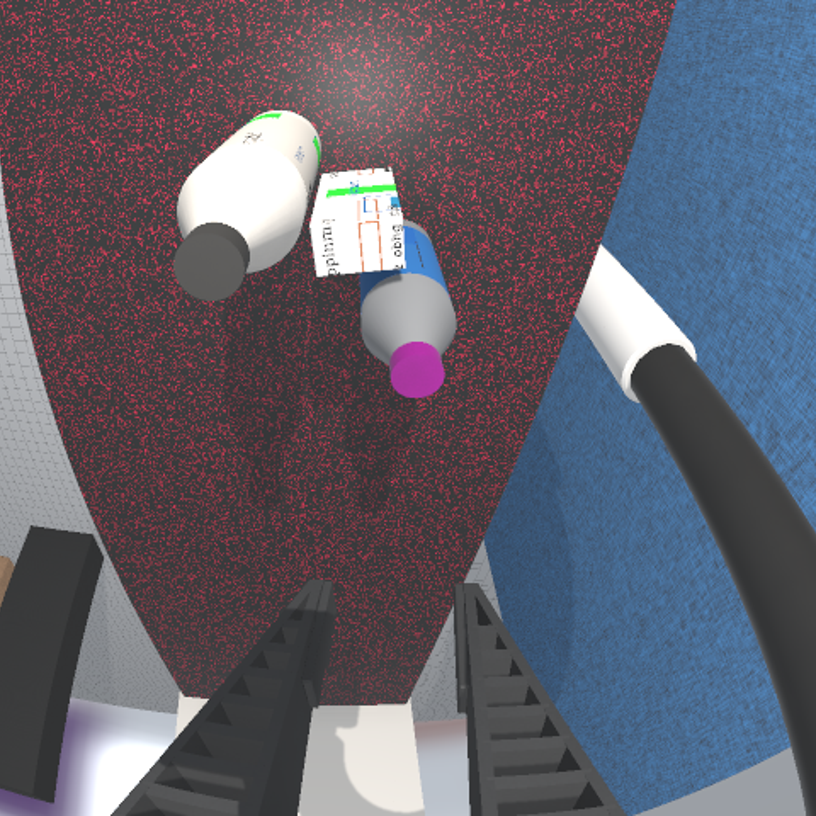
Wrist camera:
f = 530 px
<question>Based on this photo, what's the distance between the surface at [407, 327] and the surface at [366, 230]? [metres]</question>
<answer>approx. 0.060 m</answer>
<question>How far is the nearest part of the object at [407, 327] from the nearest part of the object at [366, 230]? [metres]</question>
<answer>approx. 0.011 m</answer>
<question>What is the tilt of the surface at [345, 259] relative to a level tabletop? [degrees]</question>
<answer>approx. 0°</answer>
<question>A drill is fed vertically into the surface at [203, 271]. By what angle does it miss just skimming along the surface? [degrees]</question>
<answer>approx. 90°</answer>
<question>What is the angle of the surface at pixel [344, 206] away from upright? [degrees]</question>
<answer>approx. 0°</answer>
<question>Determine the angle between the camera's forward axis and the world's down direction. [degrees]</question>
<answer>approx. 40°</answer>
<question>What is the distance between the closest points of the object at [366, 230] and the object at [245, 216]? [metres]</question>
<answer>approx. 0.005 m</answer>
